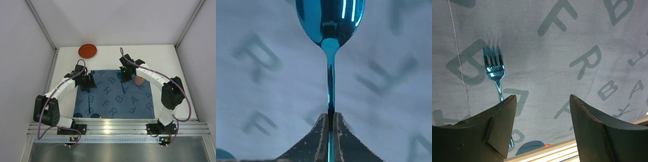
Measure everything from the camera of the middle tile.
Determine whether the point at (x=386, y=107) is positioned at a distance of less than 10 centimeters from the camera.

No.

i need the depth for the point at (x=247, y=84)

28.2 centimeters.

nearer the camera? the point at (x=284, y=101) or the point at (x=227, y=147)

The point at (x=284, y=101).

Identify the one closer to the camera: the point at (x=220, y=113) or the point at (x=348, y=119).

The point at (x=348, y=119).

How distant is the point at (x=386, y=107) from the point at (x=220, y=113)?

23.3 centimeters.

